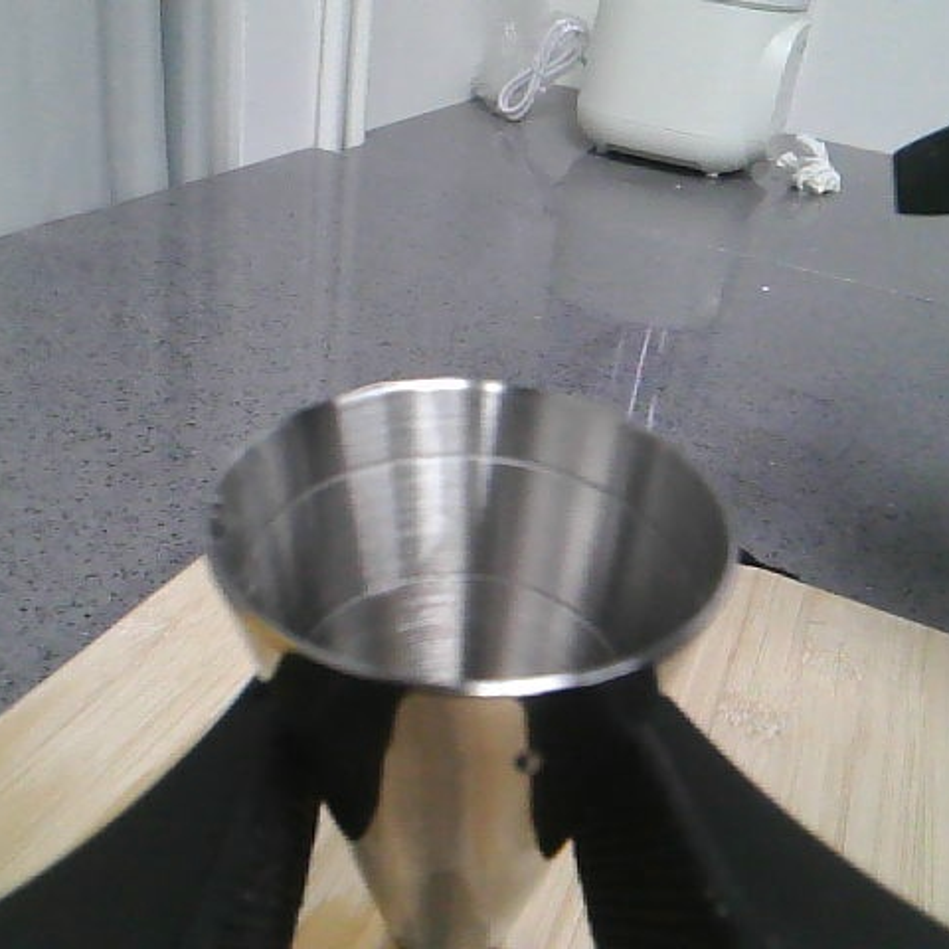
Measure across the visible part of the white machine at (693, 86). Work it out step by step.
Physical size ≈ 21.5 cm
Edges: (582, 86), (791, 86)
Size in the image = 791 - 582 = 209 px
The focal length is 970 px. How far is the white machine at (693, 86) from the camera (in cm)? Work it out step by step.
Depth = focal length * physical size / size in the image = 970 * 21.5 / 209 = 99.8 cm
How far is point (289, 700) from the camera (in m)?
0.092
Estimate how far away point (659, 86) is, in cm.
98.7
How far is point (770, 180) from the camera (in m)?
1.036
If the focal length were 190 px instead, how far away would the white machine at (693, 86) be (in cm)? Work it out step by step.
Depth = focal length * physical size / size in the image = 190 * 21.5 / 209 = 19.5 cm
